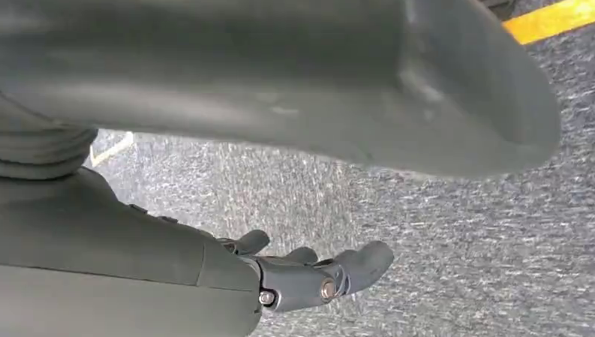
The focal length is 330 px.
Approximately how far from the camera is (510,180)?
2.006ft

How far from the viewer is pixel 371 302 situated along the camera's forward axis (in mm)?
800

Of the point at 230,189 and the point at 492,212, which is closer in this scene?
the point at 492,212

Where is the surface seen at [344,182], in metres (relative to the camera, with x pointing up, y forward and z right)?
(-0.037, 0.847, 0.124)

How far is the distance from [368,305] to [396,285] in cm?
10.0

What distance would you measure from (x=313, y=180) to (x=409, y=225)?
29.2cm

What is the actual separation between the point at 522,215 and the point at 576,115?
19.7cm

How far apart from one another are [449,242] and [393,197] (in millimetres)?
154

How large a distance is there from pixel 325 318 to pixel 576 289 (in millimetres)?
566

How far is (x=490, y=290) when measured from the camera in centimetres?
63.1

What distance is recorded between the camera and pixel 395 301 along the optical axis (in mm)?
758

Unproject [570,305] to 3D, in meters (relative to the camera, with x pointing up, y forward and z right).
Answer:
(-0.239, 0.552, 0.477)

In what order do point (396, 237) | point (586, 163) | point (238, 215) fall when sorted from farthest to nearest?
point (238, 215), point (396, 237), point (586, 163)

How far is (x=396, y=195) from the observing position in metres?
0.756

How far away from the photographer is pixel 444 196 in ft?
2.250

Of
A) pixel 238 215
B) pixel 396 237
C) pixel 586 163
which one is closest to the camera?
pixel 586 163

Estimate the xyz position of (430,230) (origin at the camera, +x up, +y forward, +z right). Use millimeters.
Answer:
(-137, 706, 292)

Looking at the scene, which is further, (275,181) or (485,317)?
(275,181)

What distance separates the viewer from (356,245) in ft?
2.697

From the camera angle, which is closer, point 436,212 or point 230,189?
point 436,212

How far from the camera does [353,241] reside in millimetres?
829

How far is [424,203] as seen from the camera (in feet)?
2.342

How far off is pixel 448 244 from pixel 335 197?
0.299 metres
